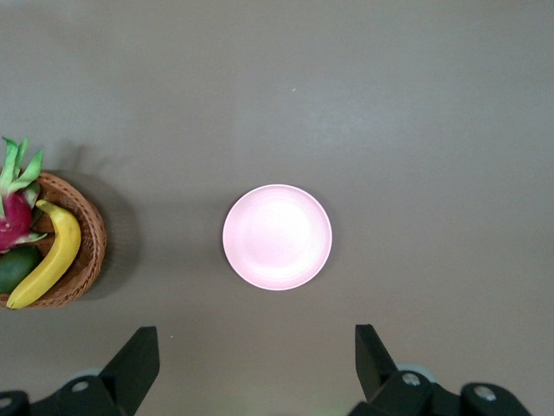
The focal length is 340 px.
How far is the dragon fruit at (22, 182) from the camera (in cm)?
56.1
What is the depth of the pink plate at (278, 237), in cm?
60.5
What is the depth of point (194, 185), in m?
0.611
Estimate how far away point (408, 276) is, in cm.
63.2
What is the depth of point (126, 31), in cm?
57.5
